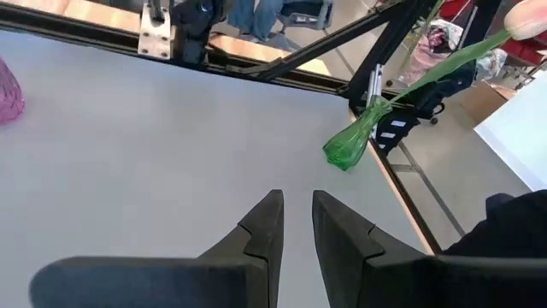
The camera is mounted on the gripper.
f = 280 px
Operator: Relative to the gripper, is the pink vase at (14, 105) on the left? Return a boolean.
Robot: true
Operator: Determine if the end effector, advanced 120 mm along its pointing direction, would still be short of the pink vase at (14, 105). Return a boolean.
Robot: true
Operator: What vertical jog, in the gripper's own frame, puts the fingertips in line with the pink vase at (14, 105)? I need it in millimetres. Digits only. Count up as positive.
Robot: 3
